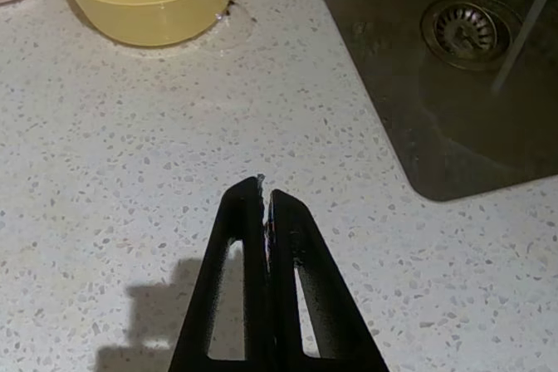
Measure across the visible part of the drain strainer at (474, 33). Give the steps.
True span ≈ 10.5 cm
Opposite edges: (427, 9), (506, 49)
Span in the image = sqrt((506 - 427)^2 + (49 - 9)^2) = 89 px
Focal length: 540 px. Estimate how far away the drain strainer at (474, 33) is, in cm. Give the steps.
Depth = focal length * true span / span in the image = 540 * 10.5 / 89 = 63.7 cm
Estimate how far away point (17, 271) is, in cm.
29.2
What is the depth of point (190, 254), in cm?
29.1
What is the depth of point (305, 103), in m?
0.328
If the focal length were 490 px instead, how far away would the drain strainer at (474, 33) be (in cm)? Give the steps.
Depth = focal length * true span / span in the image = 490 * 10.5 / 89 = 57.8 cm
